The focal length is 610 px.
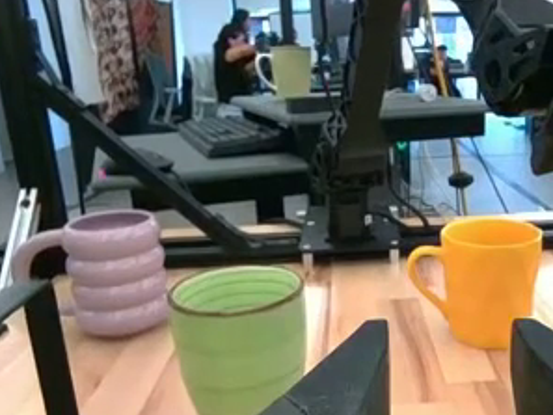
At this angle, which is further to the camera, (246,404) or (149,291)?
(149,291)

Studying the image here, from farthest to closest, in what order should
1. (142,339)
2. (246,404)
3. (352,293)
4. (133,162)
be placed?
(133,162), (352,293), (142,339), (246,404)

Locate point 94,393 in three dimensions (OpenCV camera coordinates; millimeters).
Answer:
(-141, 148, 507)

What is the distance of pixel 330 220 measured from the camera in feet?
2.543

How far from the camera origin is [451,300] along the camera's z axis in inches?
20.44

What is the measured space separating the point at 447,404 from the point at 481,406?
2.5 centimetres

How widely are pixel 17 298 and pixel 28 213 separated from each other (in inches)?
23.58

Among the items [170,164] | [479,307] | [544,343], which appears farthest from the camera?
[170,164]

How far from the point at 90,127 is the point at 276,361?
1.535 ft

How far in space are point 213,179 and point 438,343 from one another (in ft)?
2.061

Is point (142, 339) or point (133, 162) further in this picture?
point (133, 162)

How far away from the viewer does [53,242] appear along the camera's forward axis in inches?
23.79

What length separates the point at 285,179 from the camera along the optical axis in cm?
108.6

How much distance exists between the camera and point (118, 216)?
63.8 centimetres

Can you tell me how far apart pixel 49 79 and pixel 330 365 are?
0.735 meters

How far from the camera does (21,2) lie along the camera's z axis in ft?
2.377

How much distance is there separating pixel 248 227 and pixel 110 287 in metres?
0.345

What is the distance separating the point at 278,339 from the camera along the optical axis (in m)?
0.385

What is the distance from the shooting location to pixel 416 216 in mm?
859

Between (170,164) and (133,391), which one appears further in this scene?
(170,164)

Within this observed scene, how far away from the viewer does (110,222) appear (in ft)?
2.086

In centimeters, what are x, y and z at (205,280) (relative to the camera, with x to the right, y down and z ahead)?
(-4.8, 5.2, 44.4)

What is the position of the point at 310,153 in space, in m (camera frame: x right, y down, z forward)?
(0.066, -0.099, 1.141)
